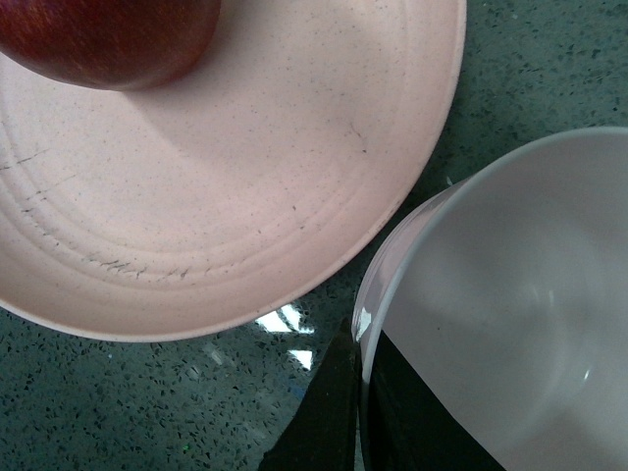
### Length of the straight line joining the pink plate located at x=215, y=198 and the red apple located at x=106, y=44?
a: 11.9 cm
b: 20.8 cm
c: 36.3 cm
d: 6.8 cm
d

